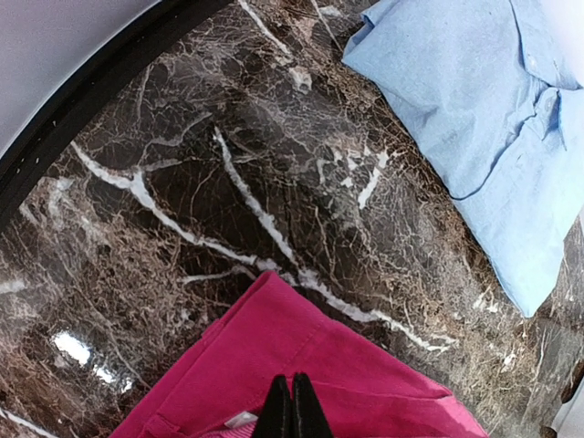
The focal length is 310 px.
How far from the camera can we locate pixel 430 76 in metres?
0.141

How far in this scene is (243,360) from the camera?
0.470 ft

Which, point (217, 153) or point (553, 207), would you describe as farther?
point (553, 207)

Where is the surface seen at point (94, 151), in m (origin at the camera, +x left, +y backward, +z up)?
(0.090, -0.128, 0.033)

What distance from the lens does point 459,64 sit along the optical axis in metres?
0.146

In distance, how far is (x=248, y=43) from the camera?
15.0 centimetres

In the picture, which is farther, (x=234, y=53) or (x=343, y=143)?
(x=343, y=143)

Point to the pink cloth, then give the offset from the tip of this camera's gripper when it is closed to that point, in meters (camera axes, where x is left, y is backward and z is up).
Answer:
(301, 357), offset (-0.006, -0.055, -0.015)

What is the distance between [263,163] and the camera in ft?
0.511

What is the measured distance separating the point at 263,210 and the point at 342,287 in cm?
6.4

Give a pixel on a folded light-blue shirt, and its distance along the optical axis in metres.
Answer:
(484, 128), 0.156 metres

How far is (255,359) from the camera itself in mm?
144

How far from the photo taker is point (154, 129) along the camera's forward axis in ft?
0.449

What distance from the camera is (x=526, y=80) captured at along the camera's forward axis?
160mm

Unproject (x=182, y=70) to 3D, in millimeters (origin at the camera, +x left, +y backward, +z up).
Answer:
(51, -139, 75)

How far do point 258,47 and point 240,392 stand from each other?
7.13 inches

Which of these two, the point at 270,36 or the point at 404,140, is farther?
the point at 404,140

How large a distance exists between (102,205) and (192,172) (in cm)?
4.7

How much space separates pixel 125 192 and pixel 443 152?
6.80 inches
